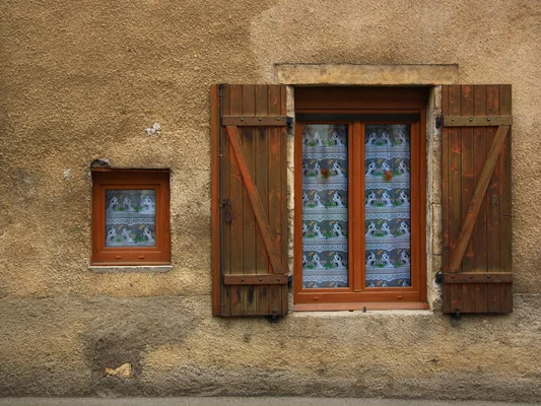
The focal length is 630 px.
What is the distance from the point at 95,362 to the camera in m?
4.53

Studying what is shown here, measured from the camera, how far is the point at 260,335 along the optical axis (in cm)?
459

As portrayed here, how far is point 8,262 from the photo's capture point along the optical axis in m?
4.51

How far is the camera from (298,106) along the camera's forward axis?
4.82m

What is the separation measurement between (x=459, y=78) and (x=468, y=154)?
0.57m

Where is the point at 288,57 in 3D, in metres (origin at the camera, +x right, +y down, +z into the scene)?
(0.13, -1.07, 4.62)

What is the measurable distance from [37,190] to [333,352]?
2457 millimetres

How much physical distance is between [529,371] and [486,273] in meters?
0.80

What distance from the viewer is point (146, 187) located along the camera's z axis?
4.72 metres

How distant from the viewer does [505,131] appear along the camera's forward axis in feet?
15.1

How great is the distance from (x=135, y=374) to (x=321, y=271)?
1.58 meters

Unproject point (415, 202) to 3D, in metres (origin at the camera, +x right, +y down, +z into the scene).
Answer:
(1.12, 0.00, 4.89)

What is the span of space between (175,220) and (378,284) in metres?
1.64

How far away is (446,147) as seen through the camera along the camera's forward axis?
4629 millimetres

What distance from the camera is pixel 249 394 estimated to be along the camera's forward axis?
4.58 meters

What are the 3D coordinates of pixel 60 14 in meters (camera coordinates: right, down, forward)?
(-1.52, -1.36, 4.52)

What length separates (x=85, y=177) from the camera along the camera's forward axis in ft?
14.9

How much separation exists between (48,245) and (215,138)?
144 centimetres
